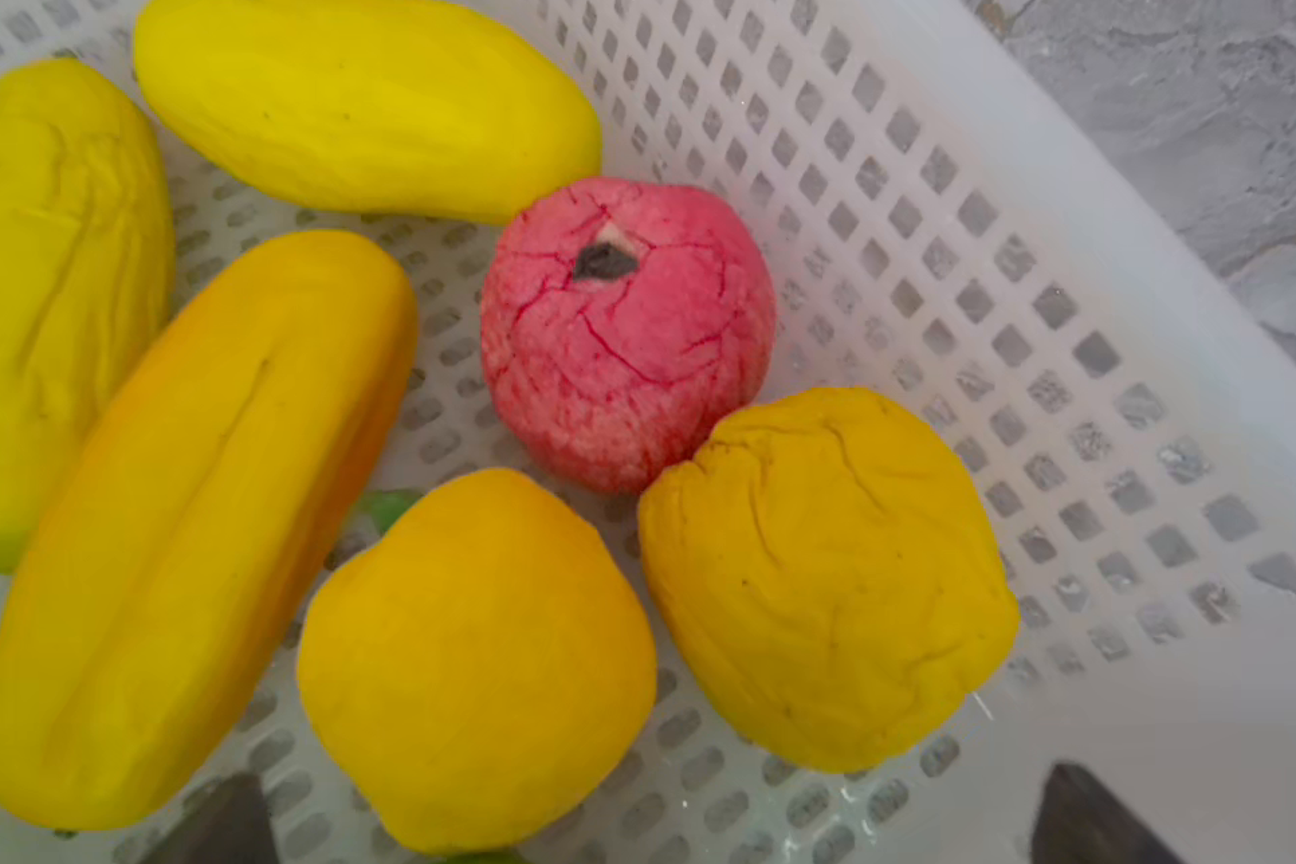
Plotting raw top-origin pixel (x, y) centers on a standard y-up chart, which point sits nearer the chart's top, the bumpy yellow ball or the pink round at (629, 336)? the bumpy yellow ball
Which direction, left or right, must x grow across the image so that the bumpy yellow ball gets a larger x than the pink round at (629, 336)? right
A caption banner slides in from one edge of the photo. From which edge, bottom or top, must it come to cover the bumpy yellow ball before the pink round at (629, 336)? bottom
After turning the image 90 degrees clockwise, is the orange round at (475, 658) above or below the bumpy yellow ball? above
